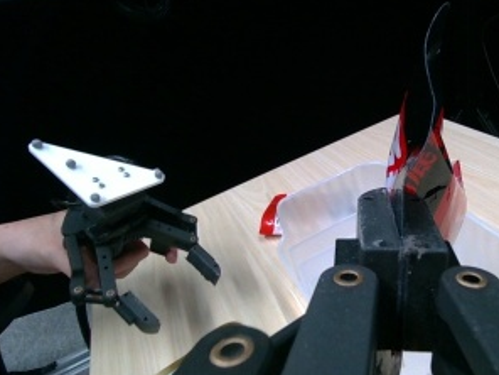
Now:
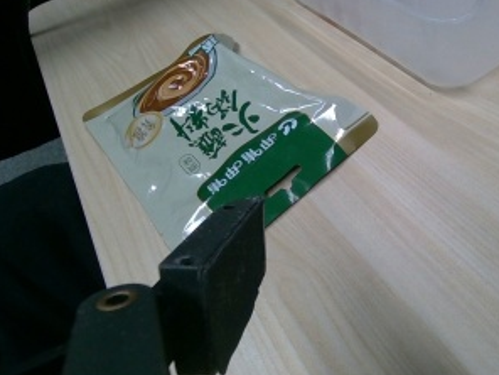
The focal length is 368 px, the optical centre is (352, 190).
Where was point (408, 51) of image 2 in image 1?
out of view
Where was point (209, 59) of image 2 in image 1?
hidden
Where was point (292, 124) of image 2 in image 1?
out of view
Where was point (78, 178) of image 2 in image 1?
out of view
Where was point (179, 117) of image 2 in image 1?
out of view
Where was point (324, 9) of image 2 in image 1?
hidden
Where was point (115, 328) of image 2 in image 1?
on the gripper
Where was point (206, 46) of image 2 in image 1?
hidden
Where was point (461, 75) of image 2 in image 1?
out of view
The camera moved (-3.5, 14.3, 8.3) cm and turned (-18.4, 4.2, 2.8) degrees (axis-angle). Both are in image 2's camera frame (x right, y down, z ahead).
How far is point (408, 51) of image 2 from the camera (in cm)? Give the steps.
In image 1: out of view, so can't triangulate
Depth by eye ~ 21.9 cm
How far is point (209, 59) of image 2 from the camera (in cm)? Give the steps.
In image 1: hidden, so can't triangulate
Depth by eye ~ 24.9 cm
